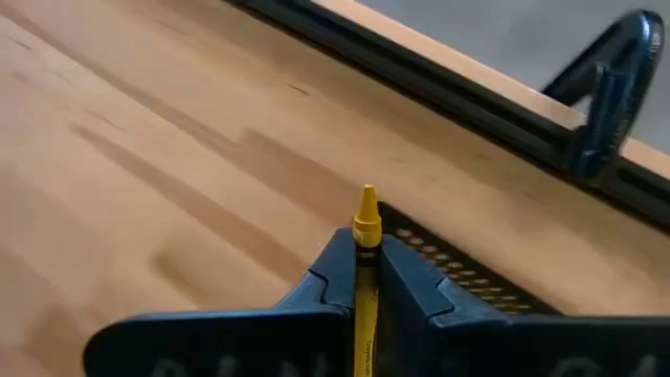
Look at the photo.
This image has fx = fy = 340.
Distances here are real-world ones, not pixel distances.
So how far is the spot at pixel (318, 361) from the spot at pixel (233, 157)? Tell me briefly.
Somewhere around 20.7 centimeters.
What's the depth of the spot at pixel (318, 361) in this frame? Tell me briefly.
Depth: 3.7 centimeters.
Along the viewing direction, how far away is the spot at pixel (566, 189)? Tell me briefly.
About 20.0 centimeters.
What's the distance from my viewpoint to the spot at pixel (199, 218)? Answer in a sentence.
I'd say 22.4 centimeters.
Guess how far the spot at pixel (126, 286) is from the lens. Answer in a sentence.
Its depth is about 22.1 centimeters.
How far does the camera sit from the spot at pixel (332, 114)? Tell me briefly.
Close to 22.5 centimeters.
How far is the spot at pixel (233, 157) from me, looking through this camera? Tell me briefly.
About 22.8 centimeters from the camera.
